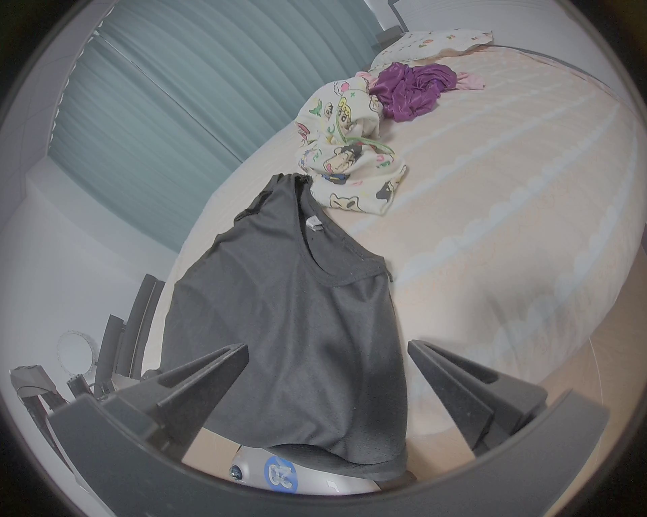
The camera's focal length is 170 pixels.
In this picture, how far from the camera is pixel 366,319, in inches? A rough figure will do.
approximately 5 in
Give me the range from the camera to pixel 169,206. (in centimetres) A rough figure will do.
approximately 155 cm
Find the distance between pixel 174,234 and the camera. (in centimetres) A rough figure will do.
approximately 182 cm
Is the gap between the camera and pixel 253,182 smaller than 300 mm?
no
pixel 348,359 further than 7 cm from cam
yes
